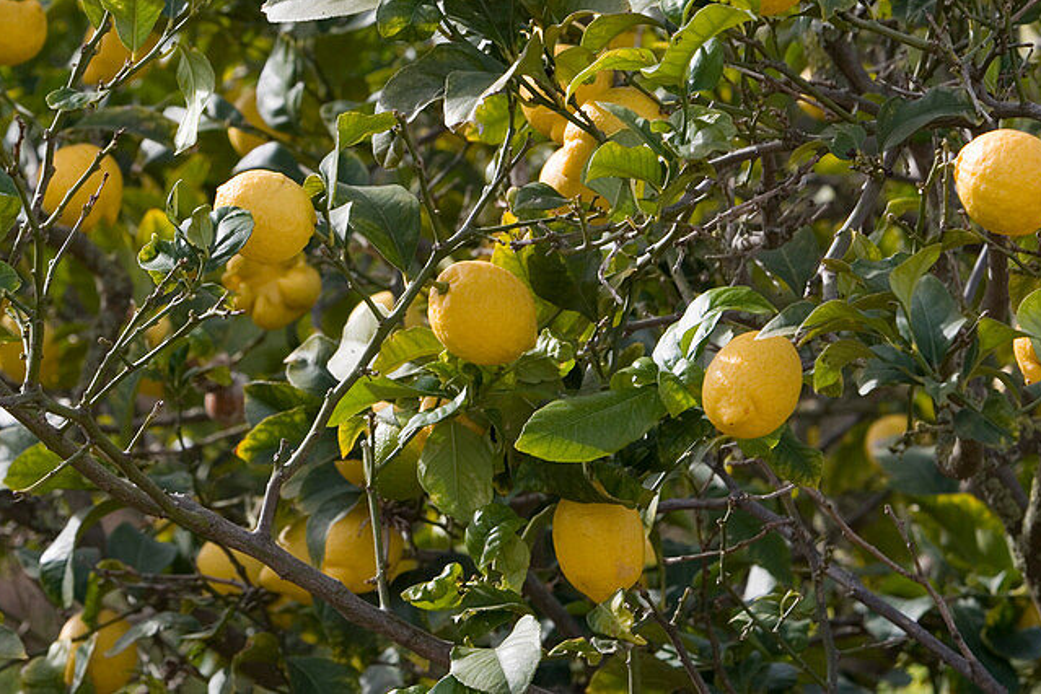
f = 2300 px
How far is point (x=1028, y=166) from where the picture was taken? No need to be exact.
About 5 ft.
Is the lemon at (x=1009, y=181) less than 3 ft from the camera?
no
Range to the green leaf at (x=590, y=426)? No need to be exact.
Close to 5 ft.
Let me know the depth of point (x=540, y=7). No need to be exact.
Depth: 5 ft.
So how far away from us is point (x=473, y=492) in this picture? No need to be exact.
It's 5 ft away.
Need depth of point (x=838, y=116) from the camera. No need to be exact.
5 ft from the camera.
Distance between the green leaf at (x=590, y=426) and the lemon at (x=1009, y=181) please
No need to be exact.
Around 1 ft.
